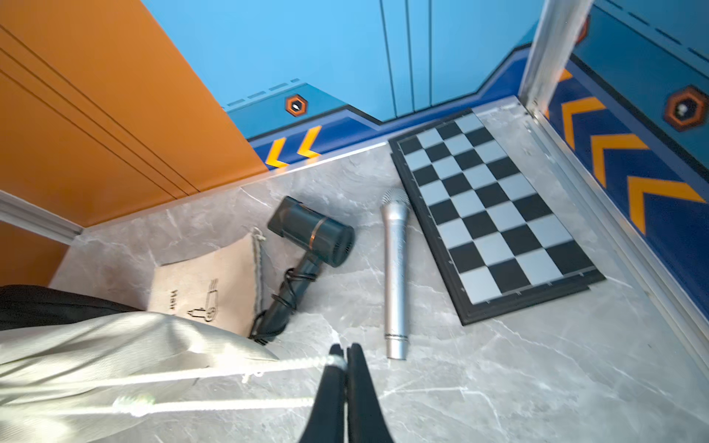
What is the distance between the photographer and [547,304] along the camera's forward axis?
0.312 m

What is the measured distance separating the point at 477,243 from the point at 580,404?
0.597 feet

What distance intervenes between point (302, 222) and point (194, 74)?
0.305m

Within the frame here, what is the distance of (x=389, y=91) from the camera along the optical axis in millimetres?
486

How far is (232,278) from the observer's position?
0.457 m

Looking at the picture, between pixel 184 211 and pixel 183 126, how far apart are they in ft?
0.646

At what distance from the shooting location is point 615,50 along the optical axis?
0.339m

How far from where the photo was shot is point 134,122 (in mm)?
484

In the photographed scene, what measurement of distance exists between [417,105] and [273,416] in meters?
0.560

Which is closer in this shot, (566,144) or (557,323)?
(557,323)

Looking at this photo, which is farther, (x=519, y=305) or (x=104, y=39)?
(x=104, y=39)

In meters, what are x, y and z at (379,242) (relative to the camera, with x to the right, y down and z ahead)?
(0.056, 0.041, 0.418)

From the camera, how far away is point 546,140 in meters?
0.450

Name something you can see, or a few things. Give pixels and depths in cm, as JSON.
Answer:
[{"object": "black hair dryer", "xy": [310, 237], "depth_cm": 38.9}]

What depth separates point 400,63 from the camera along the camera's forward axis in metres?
0.447

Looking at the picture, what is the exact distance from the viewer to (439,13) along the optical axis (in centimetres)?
39.2

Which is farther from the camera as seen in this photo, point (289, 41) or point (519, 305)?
point (289, 41)

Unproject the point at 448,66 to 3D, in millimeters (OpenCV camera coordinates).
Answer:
(188, -258, 460)
